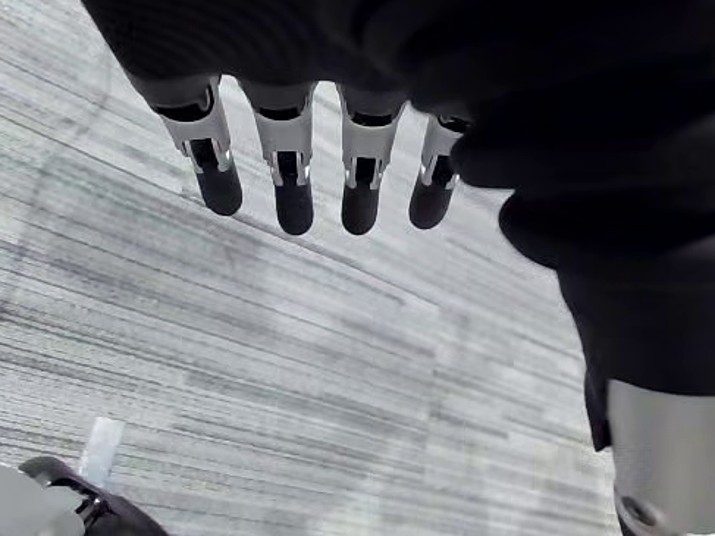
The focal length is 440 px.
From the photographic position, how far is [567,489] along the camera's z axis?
2.355 feet

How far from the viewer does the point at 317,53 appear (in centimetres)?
7.2

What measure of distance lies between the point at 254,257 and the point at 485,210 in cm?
46.7

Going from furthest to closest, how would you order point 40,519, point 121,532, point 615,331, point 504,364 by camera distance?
point 504,364, point 121,532, point 40,519, point 615,331

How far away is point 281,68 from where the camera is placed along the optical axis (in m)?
0.077

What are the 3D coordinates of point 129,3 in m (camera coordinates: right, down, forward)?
(-0.032, -0.038, 0.067)

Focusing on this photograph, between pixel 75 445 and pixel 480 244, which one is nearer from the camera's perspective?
pixel 75 445

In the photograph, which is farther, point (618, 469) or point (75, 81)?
point (75, 81)

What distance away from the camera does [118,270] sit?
0.537 metres

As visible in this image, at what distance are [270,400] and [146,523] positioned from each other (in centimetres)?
17.9

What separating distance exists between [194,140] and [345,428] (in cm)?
51.7

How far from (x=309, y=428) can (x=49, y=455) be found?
10.78 inches

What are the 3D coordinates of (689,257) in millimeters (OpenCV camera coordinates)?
(33, -1, 43)

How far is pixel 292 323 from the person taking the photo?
23.92 inches

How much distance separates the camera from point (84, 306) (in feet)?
1.675

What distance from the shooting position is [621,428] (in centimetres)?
6.0

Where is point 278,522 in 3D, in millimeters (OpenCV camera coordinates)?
(-95, 305, 521)

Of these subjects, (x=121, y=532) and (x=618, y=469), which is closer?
(x=618, y=469)

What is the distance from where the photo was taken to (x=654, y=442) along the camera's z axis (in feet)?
0.189

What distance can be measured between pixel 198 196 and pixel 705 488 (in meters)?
0.626

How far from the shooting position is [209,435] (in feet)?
1.707

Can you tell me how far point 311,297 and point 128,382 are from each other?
0.246m

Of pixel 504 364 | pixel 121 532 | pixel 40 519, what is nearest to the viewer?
pixel 40 519
